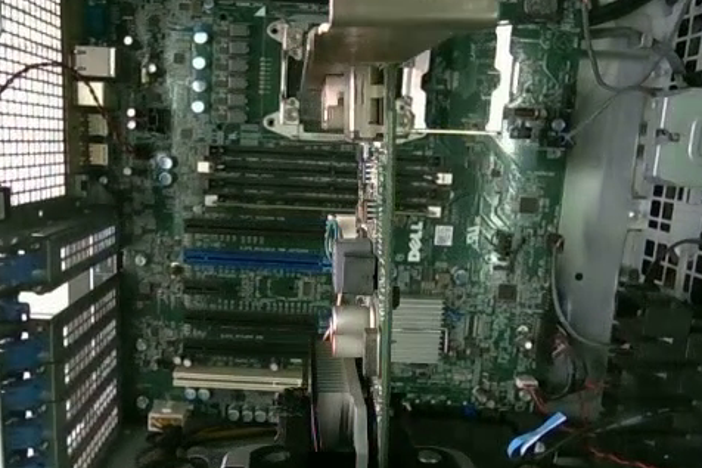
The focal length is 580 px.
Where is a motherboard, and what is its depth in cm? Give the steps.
Pixel: (227, 202)
Endpoints: (85, 171), (562, 176)
Apparent size = √((562 - 85)² + (176 - 171)²) = 477 px
Real size ≈ 30.3 cm
Depth = focal length × real size / apparent size = 580 × 30.3 / 477 = 36.8 cm
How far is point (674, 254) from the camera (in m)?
0.357
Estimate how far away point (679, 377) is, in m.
0.318
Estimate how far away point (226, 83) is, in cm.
36.2
